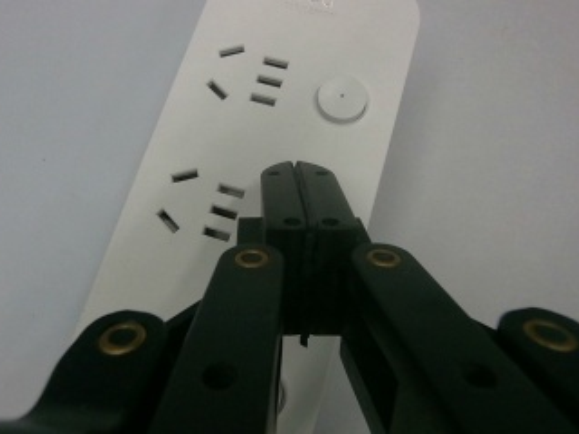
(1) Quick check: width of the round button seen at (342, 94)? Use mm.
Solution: 15mm
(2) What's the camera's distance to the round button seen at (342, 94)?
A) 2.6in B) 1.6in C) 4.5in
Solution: C)
